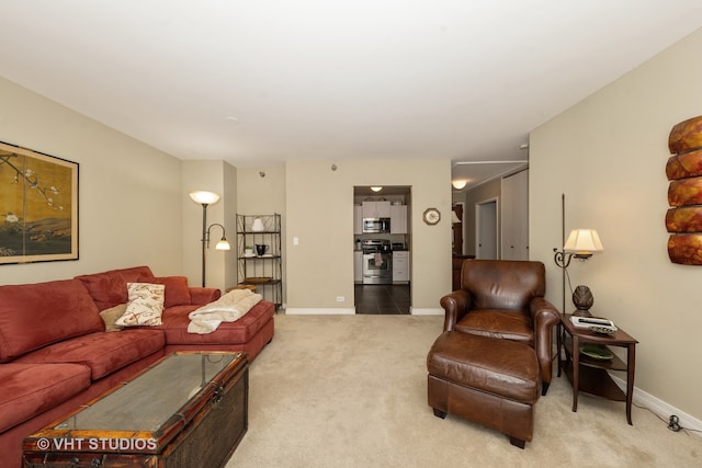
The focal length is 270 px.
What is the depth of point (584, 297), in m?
2.188
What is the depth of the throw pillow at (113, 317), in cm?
234.4
